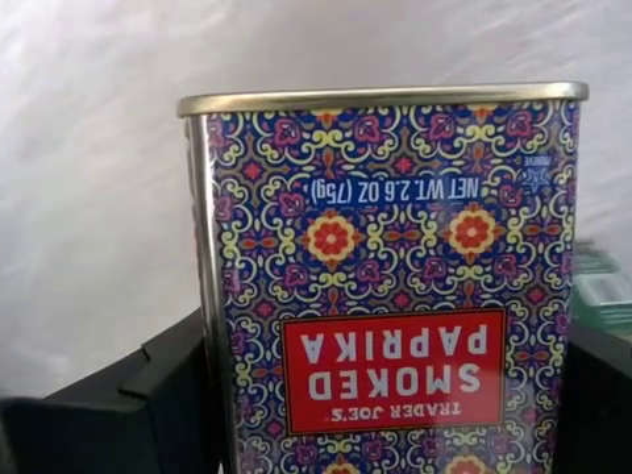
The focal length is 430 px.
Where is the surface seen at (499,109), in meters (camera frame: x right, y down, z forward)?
(0.031, -0.021, 0.070)

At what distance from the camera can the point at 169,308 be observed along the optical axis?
0.307m

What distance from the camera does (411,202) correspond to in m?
0.073

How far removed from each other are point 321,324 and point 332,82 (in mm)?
159

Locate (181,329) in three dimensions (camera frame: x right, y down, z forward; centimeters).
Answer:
(-2.6, 1.8, 8.3)

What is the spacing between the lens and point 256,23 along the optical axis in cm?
18.3

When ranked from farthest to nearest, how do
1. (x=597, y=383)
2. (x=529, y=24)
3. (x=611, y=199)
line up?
(x=611, y=199), (x=529, y=24), (x=597, y=383)

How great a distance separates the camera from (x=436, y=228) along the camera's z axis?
7.4cm

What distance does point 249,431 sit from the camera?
79 millimetres

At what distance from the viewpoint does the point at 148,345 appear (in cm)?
7.7

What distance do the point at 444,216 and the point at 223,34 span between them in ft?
0.495

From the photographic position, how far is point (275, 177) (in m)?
0.073

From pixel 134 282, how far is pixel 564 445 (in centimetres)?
26.4

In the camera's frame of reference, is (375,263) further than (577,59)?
No

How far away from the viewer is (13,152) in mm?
205

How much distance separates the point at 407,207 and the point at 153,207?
0.656 feet

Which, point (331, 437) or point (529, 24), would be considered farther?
point (529, 24)

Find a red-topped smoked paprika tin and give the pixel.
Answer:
(386, 282)
